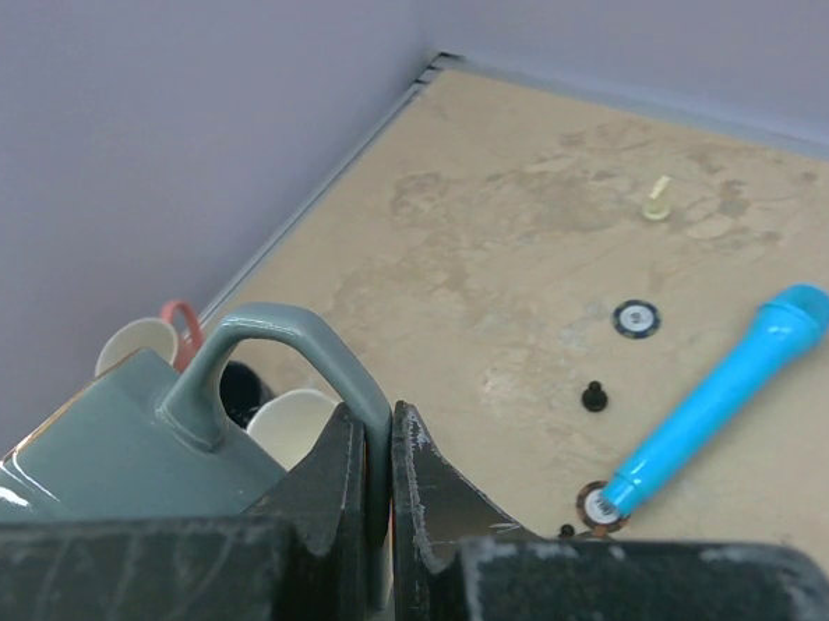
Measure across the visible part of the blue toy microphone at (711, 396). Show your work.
Physical span ~ 23.8 cm
Opposite edges: (593, 506), (824, 293)
Span in the image = sqrt((824 - 593)**2 + (506 - 293)**2) = 314 px
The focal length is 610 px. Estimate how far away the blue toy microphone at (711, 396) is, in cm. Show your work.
Distance = focal length * physical span / span in the image = 610 * 23.8 / 314 = 46.2 cm
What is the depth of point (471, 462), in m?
0.511
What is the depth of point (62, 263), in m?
0.590
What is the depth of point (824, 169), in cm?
56.2
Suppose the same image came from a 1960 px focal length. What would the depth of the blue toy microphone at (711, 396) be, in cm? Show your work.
Distance = focal length * physical span / span in the image = 1960 * 23.8 / 314 = 148.6 cm
